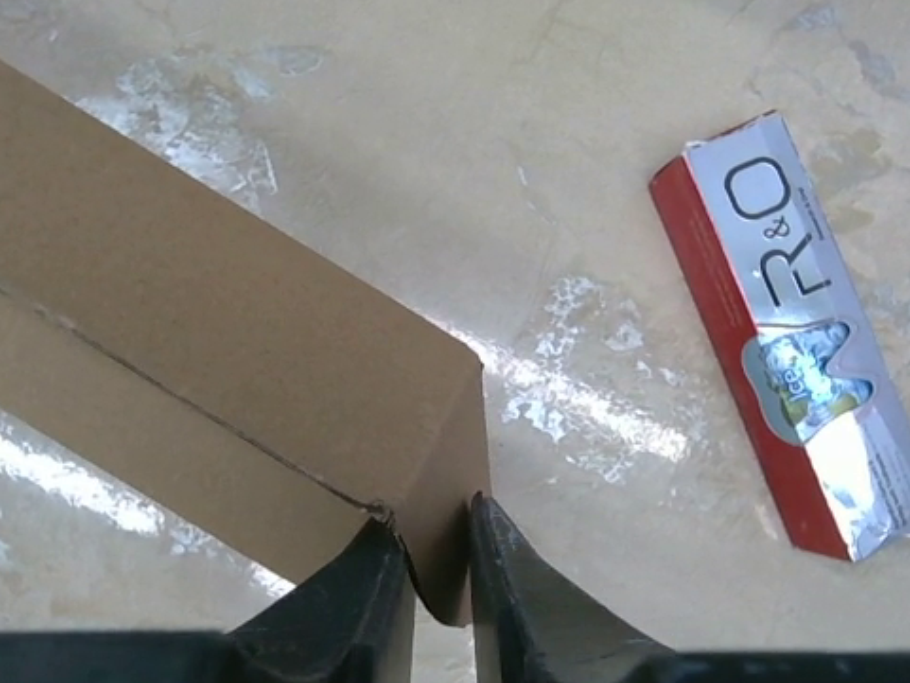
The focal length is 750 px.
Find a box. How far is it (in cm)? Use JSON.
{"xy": [14, 243], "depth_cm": 13.6}
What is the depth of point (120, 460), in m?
0.16
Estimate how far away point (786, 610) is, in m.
0.35
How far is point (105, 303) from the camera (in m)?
0.14
